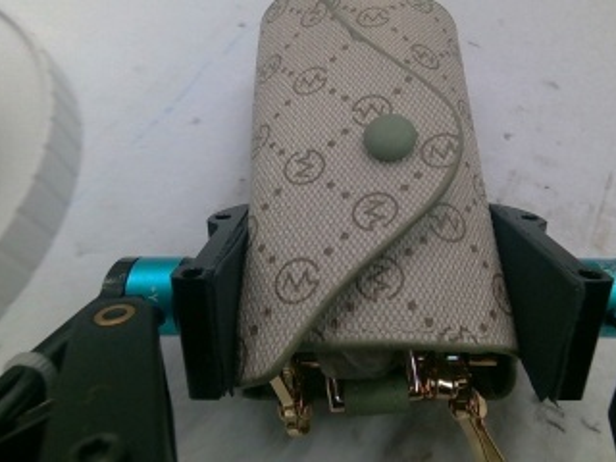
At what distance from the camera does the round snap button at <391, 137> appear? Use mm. Depth: 75 millimeters.
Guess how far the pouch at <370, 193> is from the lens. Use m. About 0.073 meters.
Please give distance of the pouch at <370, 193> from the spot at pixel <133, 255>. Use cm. I'd say 7.3 centimeters.
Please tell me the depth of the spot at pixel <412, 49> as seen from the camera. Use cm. 9.3 centimeters.
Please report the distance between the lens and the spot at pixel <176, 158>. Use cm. Roughly 13.1 centimeters.
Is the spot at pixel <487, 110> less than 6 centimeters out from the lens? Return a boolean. False
